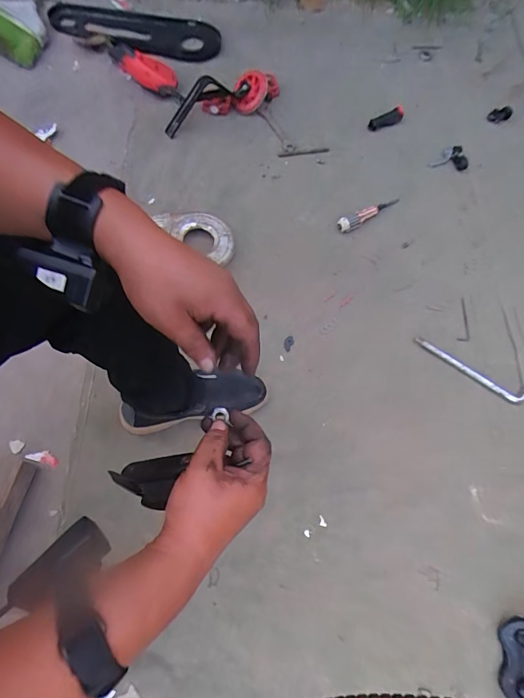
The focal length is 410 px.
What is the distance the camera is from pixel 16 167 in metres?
0.303

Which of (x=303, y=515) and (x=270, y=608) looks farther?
(x=303, y=515)

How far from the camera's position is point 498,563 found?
70.2 cm

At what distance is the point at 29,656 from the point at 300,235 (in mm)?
883

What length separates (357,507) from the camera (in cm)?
71.8

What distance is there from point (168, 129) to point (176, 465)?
99.1 cm

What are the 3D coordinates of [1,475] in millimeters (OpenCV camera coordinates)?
(-446, 218, 704)

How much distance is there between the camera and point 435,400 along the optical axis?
819 mm

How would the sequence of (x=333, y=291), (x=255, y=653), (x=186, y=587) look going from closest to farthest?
(x=186, y=587) → (x=255, y=653) → (x=333, y=291)

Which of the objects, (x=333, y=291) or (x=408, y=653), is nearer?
(x=408, y=653)

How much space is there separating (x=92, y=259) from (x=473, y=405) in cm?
75.8

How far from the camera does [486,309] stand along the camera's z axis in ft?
2.859

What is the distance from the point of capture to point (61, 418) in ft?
2.533

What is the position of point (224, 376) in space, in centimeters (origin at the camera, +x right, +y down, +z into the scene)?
(-6.9, 5.1, 75.9)

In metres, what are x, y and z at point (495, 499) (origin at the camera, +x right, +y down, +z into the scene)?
(0.425, 0.274, 0.748)

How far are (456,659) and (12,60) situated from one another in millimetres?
1665

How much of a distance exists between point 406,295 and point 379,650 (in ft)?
2.144

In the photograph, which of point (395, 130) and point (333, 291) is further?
point (395, 130)

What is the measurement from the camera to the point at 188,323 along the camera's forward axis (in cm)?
33.1

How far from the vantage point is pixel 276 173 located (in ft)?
3.367

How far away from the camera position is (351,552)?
695mm

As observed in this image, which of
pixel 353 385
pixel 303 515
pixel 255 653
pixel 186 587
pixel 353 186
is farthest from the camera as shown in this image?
pixel 353 186

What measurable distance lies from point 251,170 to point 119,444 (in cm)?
75.6
